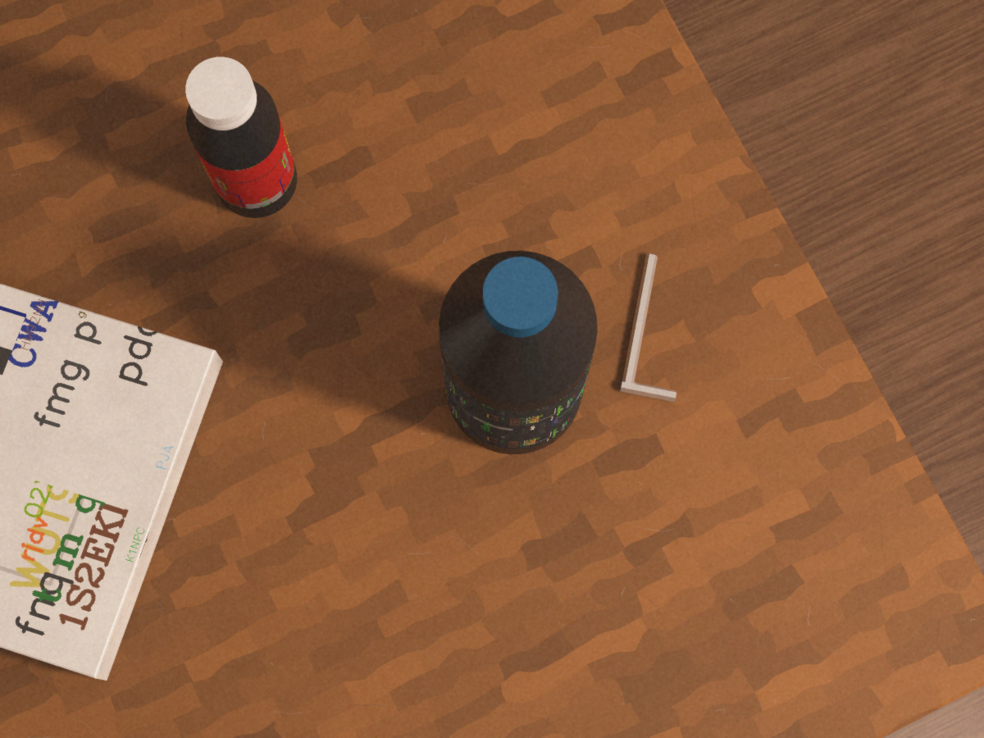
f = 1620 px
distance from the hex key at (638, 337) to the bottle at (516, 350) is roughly 6.3 inches
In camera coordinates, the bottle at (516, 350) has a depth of 26.2 inches.
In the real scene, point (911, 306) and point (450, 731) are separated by 45.9 inches, point to point.
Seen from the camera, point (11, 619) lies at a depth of 29.9 inches.
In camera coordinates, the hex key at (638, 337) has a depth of 31.9 inches.
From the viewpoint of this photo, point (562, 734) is 30.4 inches away.
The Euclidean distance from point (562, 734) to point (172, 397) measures 9.7 inches.
